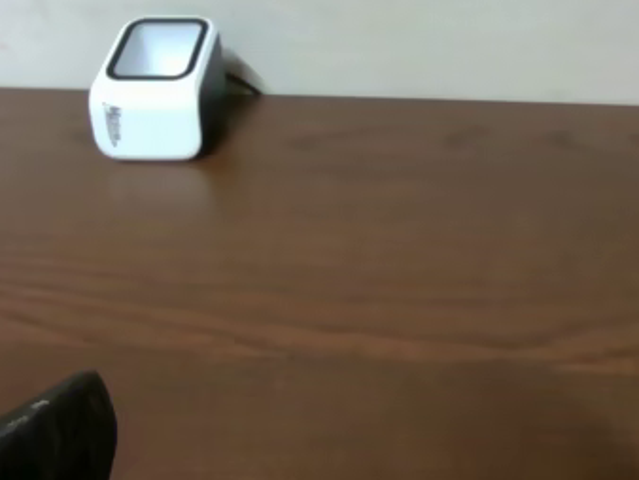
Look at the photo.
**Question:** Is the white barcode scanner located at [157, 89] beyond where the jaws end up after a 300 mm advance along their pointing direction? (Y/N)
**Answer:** Y

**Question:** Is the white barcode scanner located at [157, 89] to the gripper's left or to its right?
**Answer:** Left, as far as I can tell.

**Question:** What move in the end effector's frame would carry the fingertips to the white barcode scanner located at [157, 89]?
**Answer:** Move 198 mm left, 54 mm down and 389 mm forward.

